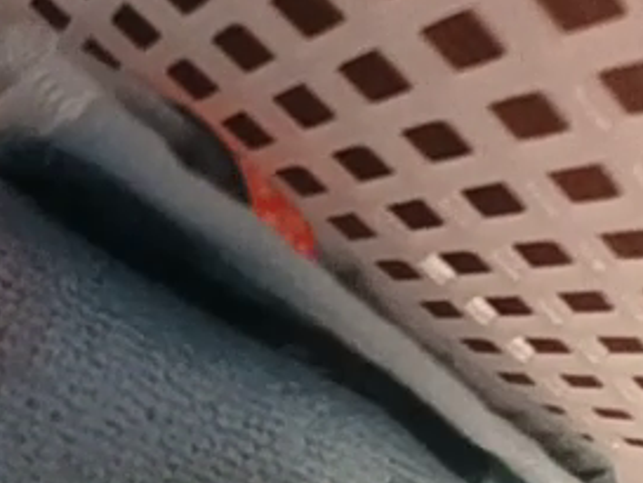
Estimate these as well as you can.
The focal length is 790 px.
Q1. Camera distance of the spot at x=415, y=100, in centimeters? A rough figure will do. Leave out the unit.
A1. 8

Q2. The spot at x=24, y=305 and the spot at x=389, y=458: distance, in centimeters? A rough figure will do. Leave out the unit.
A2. 5

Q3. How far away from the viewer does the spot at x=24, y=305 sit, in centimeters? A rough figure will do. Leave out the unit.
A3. 8

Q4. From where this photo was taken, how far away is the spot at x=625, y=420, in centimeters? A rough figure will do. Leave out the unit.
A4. 12

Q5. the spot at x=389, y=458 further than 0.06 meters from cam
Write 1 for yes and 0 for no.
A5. 1

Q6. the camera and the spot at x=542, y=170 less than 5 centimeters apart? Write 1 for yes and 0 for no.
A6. 0

